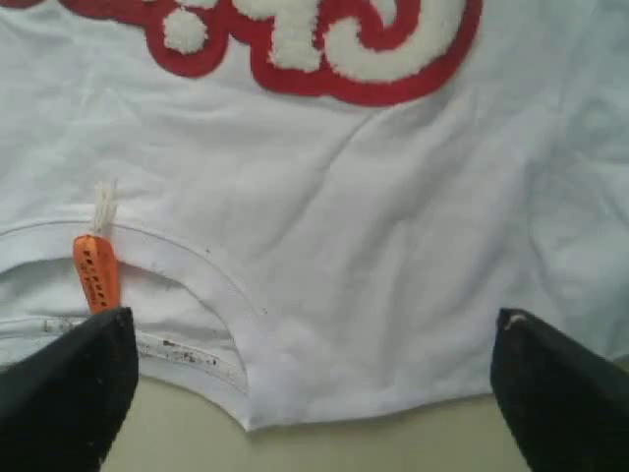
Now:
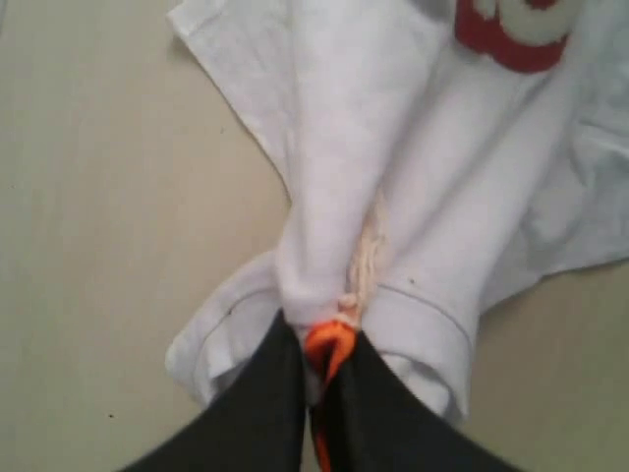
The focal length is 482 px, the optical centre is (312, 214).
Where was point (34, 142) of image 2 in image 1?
out of view
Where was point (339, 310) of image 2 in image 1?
moved
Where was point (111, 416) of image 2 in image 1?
out of view
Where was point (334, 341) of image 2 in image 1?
on the gripper
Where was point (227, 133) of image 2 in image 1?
out of view
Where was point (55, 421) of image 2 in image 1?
out of view
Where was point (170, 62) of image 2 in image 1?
out of view
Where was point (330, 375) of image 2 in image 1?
on the gripper
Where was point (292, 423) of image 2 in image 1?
on the gripper
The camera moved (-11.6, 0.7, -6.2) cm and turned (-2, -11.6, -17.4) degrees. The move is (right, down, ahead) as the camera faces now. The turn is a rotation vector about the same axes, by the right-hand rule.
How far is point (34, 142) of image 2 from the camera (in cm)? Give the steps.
Match in image 1: out of view, so can't triangulate
Estimated depth ≈ 42.4 cm
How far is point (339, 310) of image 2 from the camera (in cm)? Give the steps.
Match in image 1: it moved, so can't triangulate
Estimated depth ≈ 11.0 cm
